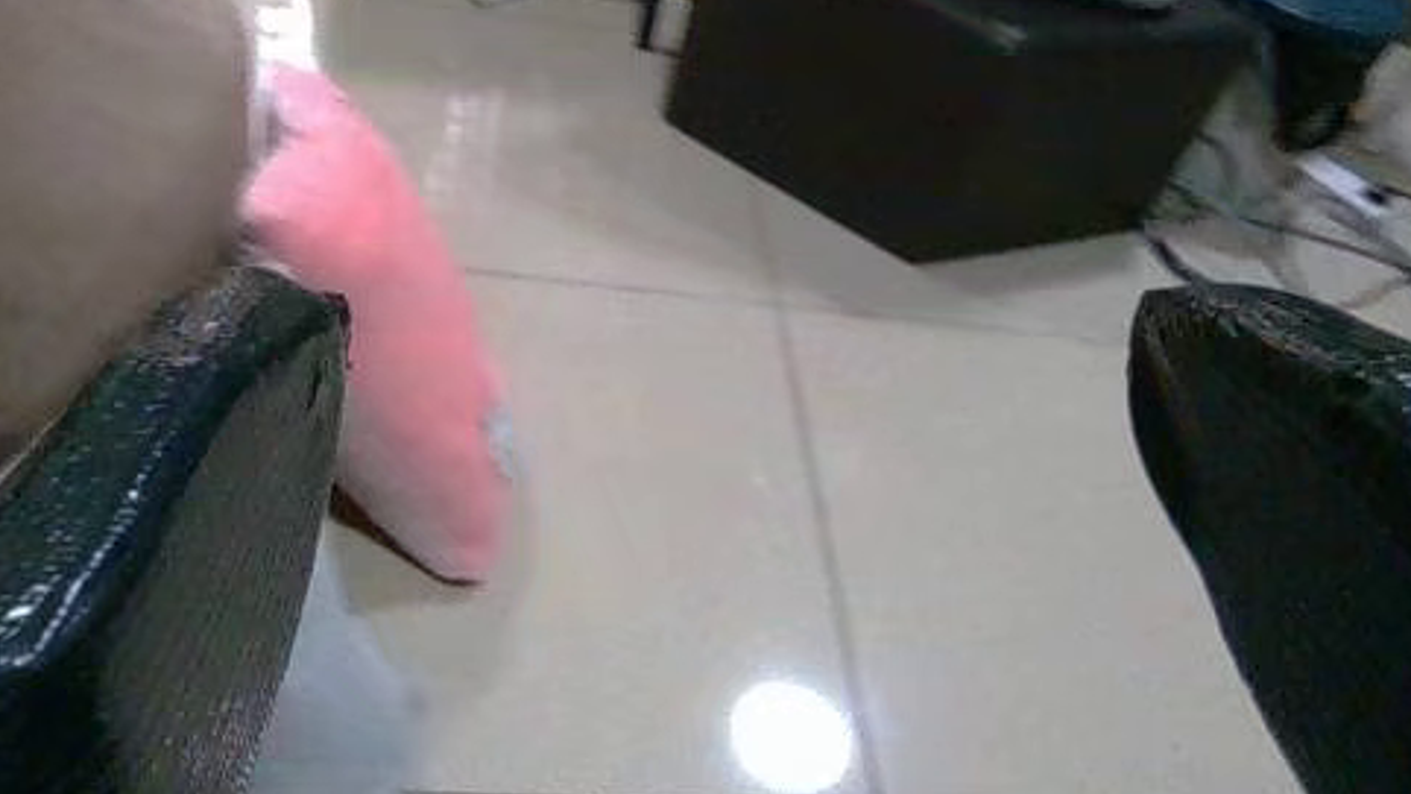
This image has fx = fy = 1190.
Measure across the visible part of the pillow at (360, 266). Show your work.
True size ≈ 40.4 cm
Edge pixels: (288, 67), (475, 582)
Size in the image = √((475 - 288)² + (582 - 67)²) = 548 px
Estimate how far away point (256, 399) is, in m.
0.08
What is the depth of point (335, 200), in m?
0.77
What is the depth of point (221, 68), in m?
0.79
